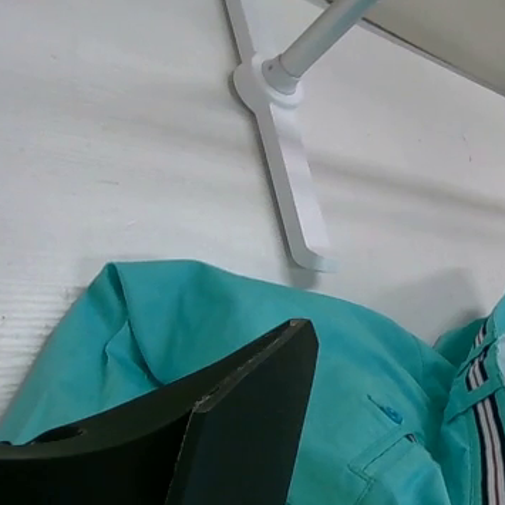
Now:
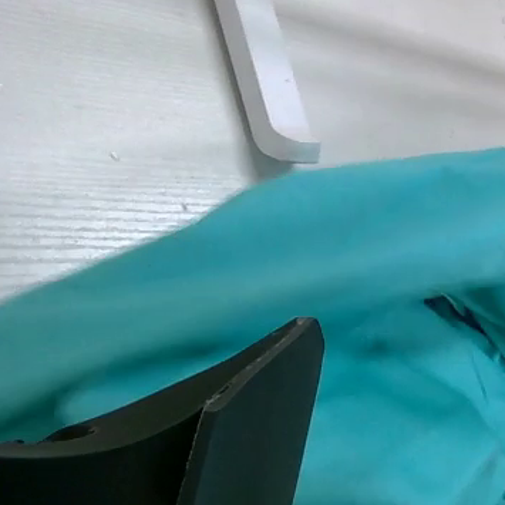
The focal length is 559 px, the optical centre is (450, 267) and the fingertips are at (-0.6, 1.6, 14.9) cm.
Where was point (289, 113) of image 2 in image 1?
[318, 237]
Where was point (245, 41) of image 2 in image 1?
[289, 187]
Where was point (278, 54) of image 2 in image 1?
[311, 195]
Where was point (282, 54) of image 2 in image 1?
[314, 195]
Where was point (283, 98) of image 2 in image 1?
[314, 227]
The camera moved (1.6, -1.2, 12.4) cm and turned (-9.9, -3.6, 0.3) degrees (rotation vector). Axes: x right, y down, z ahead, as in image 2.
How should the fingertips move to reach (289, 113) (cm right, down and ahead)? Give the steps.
Match in image 1: (318, 237)
Lens distortion: small
With the camera's turn undone = (318, 237) rotated by (9.9, 3.6, -0.3) degrees = (352, 140)
Parallax in x = 352 − 289 = 63 px
Pixels from centre = 352 − 450 = -98 px
Depth = (focal length × move right − pixels from centre × move ahead) ÷ parallax = (559 × 1.6 − (-98) × 12.4) ÷ 63 = (894.4 − (-1215.2)) ÷ 63 = 2109.6 ÷ 63 = 33.5 cm
Right of the camera = (x − centre x) × depth ÷ focal length = (289 − 450) × 33.5 ÷ 559 = -9.6 cm
Down from the camera = (y − centre y) × depth ÷ focal length = (113 − 267) × 33.5 ÷ 559 = -9.2 cm
From the fingertips = (right, down, depth) − fingertips = (-9.6, -9.2, 33.5) − (-0.6, 1.6, 14.9) = (-9.0, -10.8, 18.6) cm
Between the fingers? no
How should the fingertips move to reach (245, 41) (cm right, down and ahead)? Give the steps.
Match in image 1: (289, 187)
Lens distortion: small
With the camera's turn undone = (289, 187) rotated by (9.9, 3.6, -0.3) degrees = (320, 88)
Parallax in x = 320 − 245 = 75 px
Pixels from centre = 320 − 450 = -130 px
Depth = (focal length × move right − pixels from centre × move ahead) ÷ parallax = (559 × 1.6 − (-130) × 12.4) ÷ 75 = (894.4 − (-1612)) ÷ 75 = 2506.4 ÷ 75 = 33.4 cm
Right of the camera ≈ -12.4 cm
Down from the camera ≈ -13.6 cm
From the fingertips = (right, down, depth) − fingertips = (-12.4, -13.6, 33.4) − (-0.6, 1.6, 14.9) = (-11.8, -15.2, 18.5) cm
Between the fingers? no
